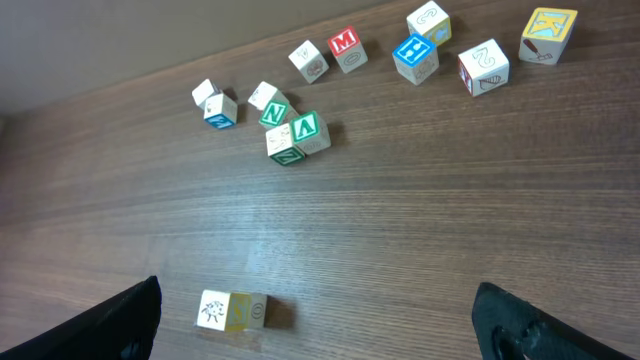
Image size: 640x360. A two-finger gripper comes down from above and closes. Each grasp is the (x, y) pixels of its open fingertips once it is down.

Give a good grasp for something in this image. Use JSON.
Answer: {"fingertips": [[292, 81], [331, 51]]}

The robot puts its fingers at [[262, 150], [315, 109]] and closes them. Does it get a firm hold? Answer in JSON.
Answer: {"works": true}

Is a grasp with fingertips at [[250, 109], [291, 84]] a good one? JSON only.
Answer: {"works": false, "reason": "slips"}

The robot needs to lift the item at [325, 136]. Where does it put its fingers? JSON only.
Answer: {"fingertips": [[264, 138], [307, 110]]}

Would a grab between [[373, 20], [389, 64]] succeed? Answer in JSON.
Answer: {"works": false, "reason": "misses"}

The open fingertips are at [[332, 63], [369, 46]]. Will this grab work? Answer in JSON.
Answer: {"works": true}

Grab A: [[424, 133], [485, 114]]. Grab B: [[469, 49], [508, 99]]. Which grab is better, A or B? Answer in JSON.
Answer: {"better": "B", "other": "misses"}

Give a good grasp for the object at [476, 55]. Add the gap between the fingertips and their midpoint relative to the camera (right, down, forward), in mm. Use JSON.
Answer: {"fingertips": [[453, 88], [513, 61]], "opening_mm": 53, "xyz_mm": [152, -95, 294]}

